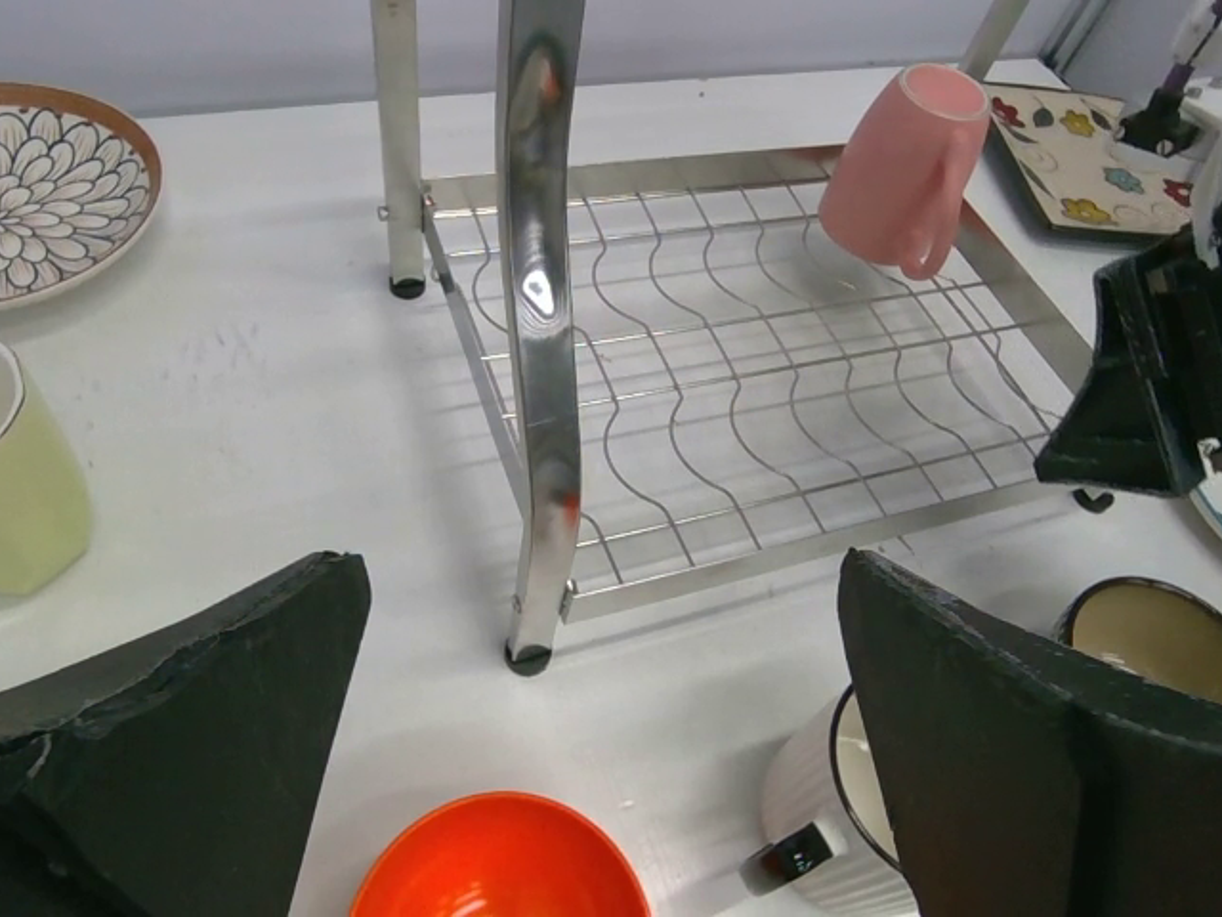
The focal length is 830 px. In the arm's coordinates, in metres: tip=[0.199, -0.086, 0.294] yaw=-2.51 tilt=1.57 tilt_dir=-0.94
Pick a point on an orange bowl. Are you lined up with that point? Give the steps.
Orange bowl: pixel (501, 862)
Spot straight below the gripper: (494, 883)
Error right in the image ≈ 0.003 m
Error up in the image ≈ 0.007 m
Image right, in the arm's axes = (cos(yaw), sin(yaw)) = (cos(-2.51), sin(-2.51)) = (-0.807, -0.590)
Image up, in the arm's axes = (-sin(yaw), cos(yaw)) = (0.590, -0.807)
Move = error right × image right + error up × image up = 0.003 × (-0.807, -0.590) + 0.007 × (0.590, -0.807) = (0.002, -0.007) m
Target = tip + move = (0.199, -0.086) + (0.002, -0.007) = (0.201, -0.093) m
Distance to move = √(0.002² + (-0.007)²) = 0.007 m
Lined up (within 0.02 m)? 0.007 < 0.02, so yes
